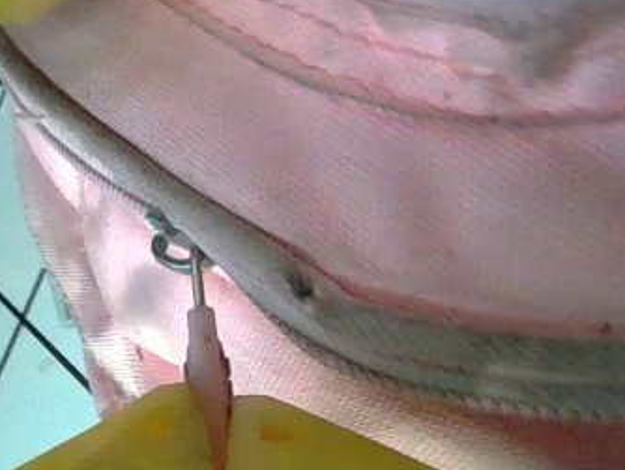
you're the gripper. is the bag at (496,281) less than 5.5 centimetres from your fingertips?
Yes
